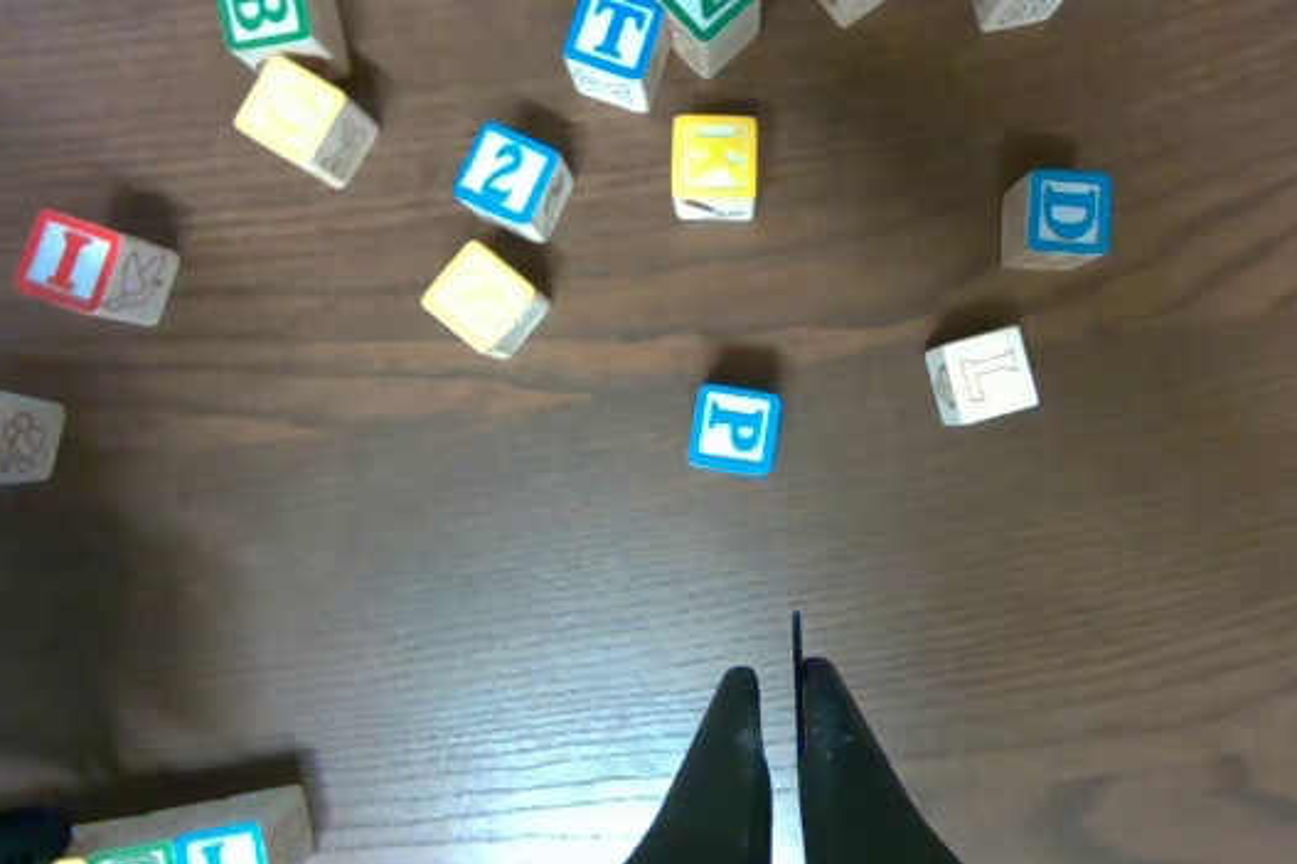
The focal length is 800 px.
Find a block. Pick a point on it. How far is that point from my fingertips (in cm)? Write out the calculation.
Where the fingertips would meet: pixel (757, 733), depth ≈ 9.5 cm
Block: pixel (301, 114), depth ≈ 28.1 cm
Forward = object depth - fingertip depth = 28.1 - 9.5 = 18.6 cm
Right of the fingertips ≈ -16.2 cm
Down from the fingertips ≈ -15.0 cm
Straight-line distance = √(forward² + right² + down²) = √(18.6² + (-16.2)² + (-15.0)²) = 28.9 cm
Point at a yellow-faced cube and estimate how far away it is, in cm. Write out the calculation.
Pixel: (710, 183)
Edge pixels: (714, 116), (714, 220)
Size in pixels = 220 - 116 = 104 px
Actual size ≈ 3.7 cm
Depth = focal length × actual size / size in pixels = 800 × 3.7 / 104 = 28.5 cm
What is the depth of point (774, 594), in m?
0.32
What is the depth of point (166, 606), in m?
0.31
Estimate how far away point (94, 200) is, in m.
0.31
